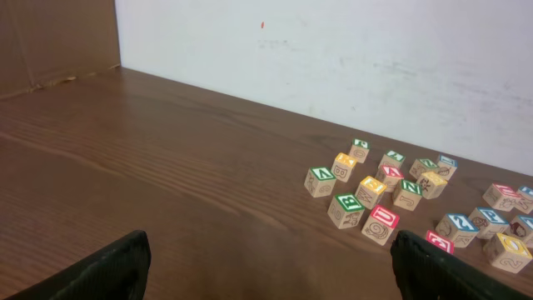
Quick check: width of the green-framed wooden cube near (x=346, y=208)? No need to be exact. Spell it out.
=> four centimetres
What distance is the green-framed wooden cube near (x=346, y=208) from the camera at? No need to be exact. Spell it out.
=> thirty-three centimetres
